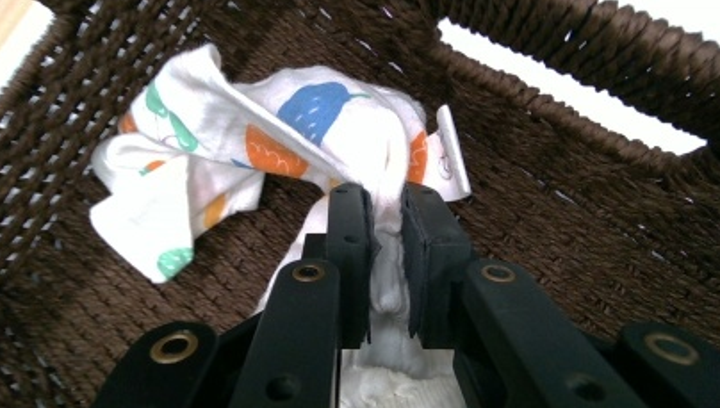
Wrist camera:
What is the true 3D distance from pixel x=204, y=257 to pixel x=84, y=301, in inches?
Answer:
About 3.1 inches.
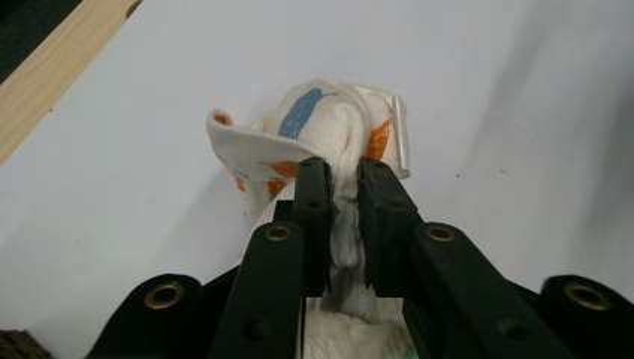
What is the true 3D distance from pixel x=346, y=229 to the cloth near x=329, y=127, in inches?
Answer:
About 1.7 inches.
